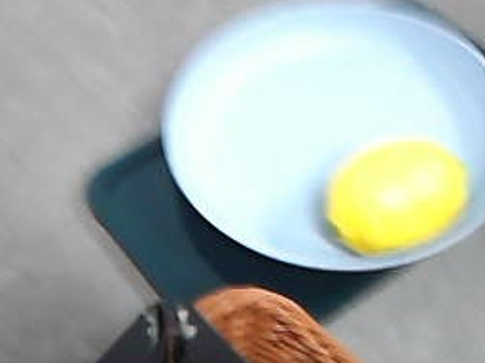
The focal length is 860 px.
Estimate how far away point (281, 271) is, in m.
0.49
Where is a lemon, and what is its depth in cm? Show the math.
Pixel: (396, 193)
Opposite edges: (326, 213), (467, 177)
Size in the image = √((467 - 326)² + (213 - 177)²) = 146 px
True size ≈ 7.7 cm
Distance = focal length · true size / size in the image = 860 · 7.7 / 146 = 45.4 cm
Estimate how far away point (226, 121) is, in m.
0.56
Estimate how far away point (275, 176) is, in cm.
52.8
